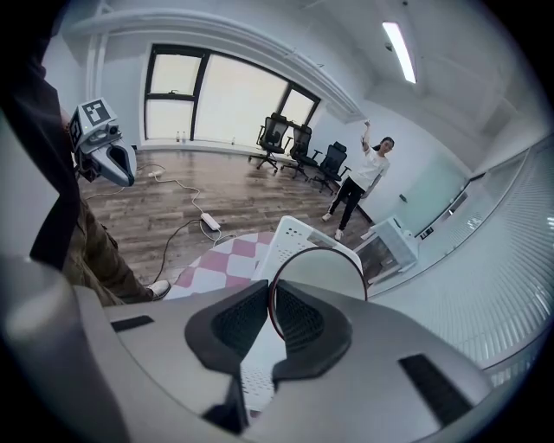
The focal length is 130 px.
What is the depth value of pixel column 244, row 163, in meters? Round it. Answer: 2.43 meters.
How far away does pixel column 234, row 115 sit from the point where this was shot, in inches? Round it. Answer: 86 inches.
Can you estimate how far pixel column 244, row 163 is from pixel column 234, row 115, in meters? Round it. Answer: 1.04 meters.
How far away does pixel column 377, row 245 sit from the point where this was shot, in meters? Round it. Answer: 2.32 meters.
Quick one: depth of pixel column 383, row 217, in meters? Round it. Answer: 2.57 meters.
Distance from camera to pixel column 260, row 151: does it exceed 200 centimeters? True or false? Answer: True.
